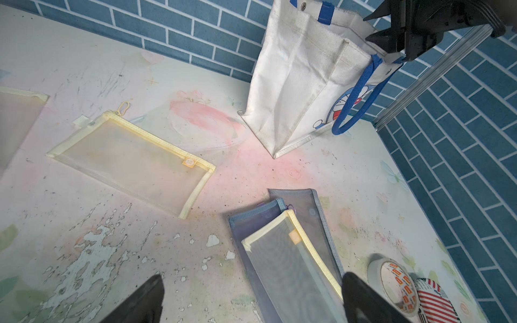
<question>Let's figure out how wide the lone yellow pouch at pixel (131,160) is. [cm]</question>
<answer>12 cm</answer>
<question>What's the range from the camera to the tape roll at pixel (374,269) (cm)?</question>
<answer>35 cm</answer>
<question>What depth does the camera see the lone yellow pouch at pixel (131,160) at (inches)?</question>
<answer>12 in</answer>
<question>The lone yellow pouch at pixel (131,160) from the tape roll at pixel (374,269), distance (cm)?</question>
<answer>49 cm</answer>
